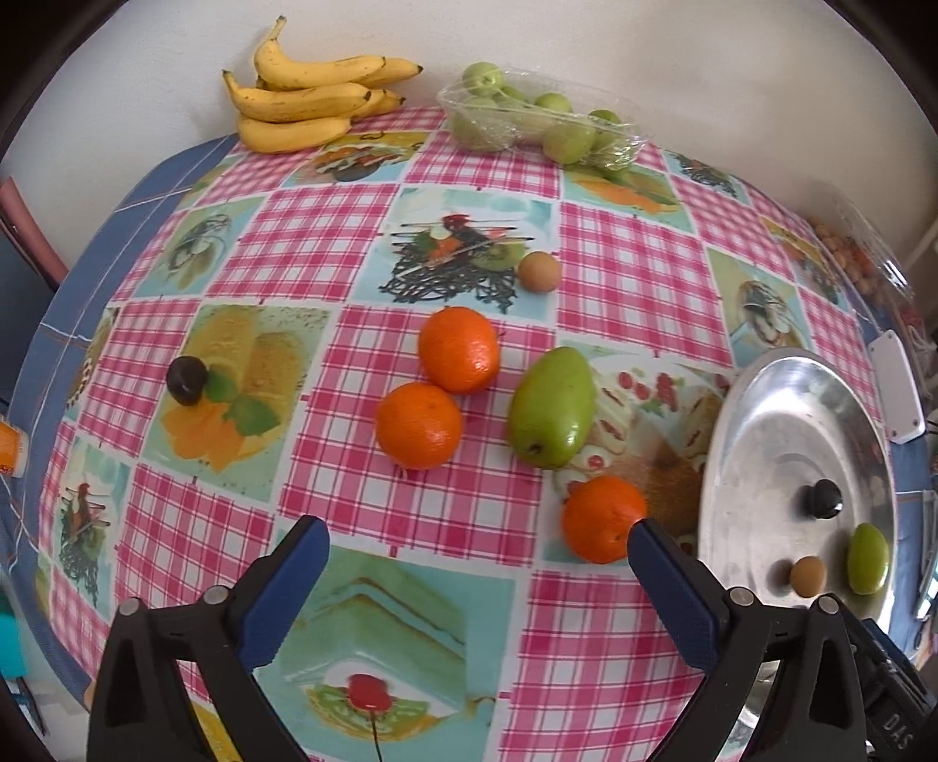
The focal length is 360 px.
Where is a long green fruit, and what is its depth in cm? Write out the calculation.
Position in the image: (551, 408)
Edge pixels: (514, 391), (592, 423)
Apparent span = sqrt((592 - 514)^2 + (423 - 391)^2) = 84 px
Actual span ≈ 3.6 cm
Depth = focal length * actual span / apparent span = 360 * 3.6 / 84 = 15.4 cm
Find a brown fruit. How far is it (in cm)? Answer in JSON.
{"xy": [538, 271], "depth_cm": 18.7}
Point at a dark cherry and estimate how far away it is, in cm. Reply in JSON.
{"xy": [187, 380], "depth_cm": 15.8}
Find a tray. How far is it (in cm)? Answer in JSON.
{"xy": [733, 411], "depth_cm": 14.2}
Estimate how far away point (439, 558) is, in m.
0.149
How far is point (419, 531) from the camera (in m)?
0.153
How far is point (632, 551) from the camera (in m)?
0.099
